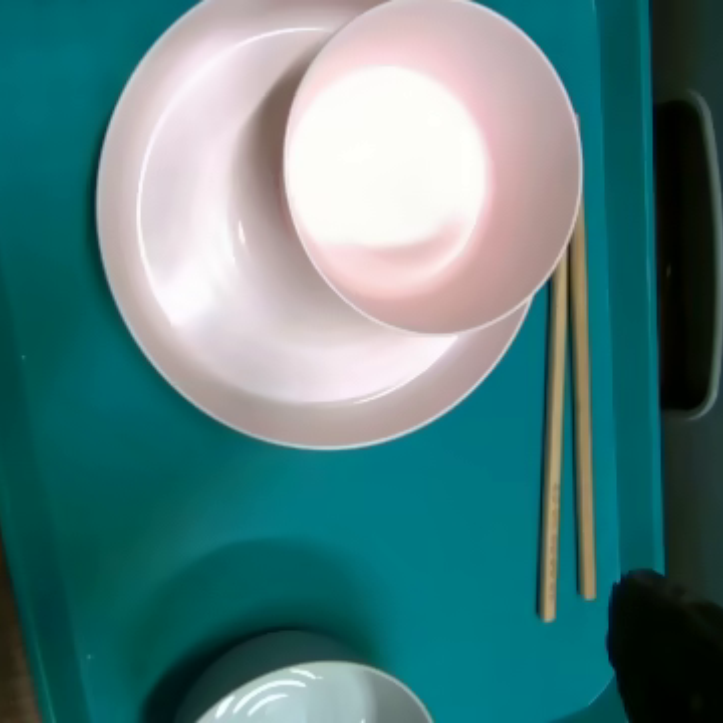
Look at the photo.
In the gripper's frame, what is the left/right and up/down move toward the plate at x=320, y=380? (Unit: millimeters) It's 9 mm to the right and 57 mm down.
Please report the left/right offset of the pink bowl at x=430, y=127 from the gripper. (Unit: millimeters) My estimate is 56 mm to the right.
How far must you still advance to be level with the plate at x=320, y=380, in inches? 6.9 in more.
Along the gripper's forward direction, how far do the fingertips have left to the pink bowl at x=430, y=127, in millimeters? 223 mm.
